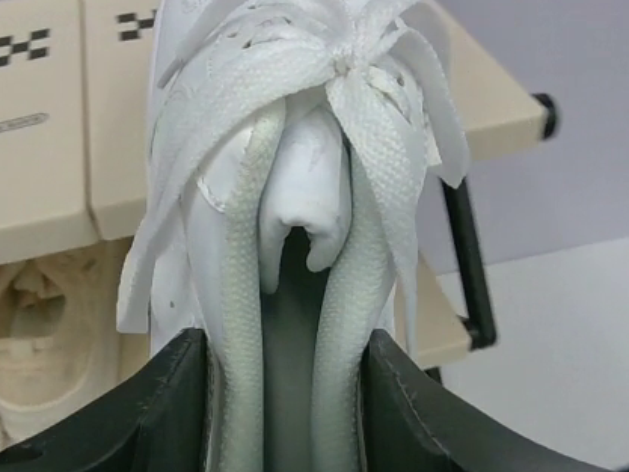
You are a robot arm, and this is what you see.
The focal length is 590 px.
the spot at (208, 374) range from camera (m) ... 0.134
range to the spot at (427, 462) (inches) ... 3.1
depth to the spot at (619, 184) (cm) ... 76.7
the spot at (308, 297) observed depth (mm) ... 138
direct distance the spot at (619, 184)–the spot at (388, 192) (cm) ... 74.4
